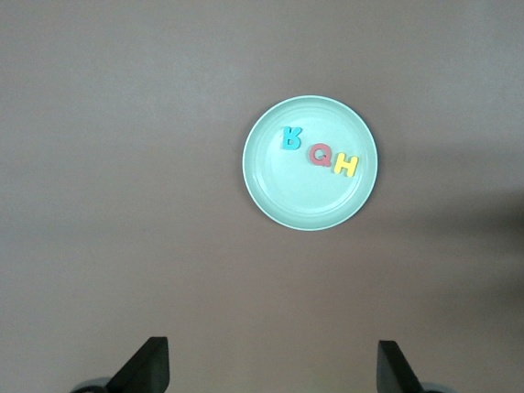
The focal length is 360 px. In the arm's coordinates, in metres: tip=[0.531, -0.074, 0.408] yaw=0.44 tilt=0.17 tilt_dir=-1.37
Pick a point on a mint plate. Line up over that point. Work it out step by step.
Mint plate: at (294, 198)
Where the gripper would land: (300, 197)
Offset right in the image ≈ -0.008 m
Offset up in the image ≈ -0.002 m
Image right, in the arm's axes = (cos(yaw), sin(yaw)) = (cos(0.44), sin(0.44)) = (0.905, 0.426)
Image up, in the arm's axes = (-sin(yaw), cos(yaw)) = (-0.426, 0.905)
Move = offset right × image right + offset up × image up = -0.008 × (0.905, 0.426) + (-0.002) × (-0.426, 0.905) = (-0.006, -0.005) m
New position = tip + move = (0.531, -0.074) + (-0.006, -0.005) = (0.525, -0.079) m
Distance to move = √((-0.006)² + (-0.005)²) = 0.008 m
Lined up already (within 0.02 m)? 0.008 < 0.02, so yes
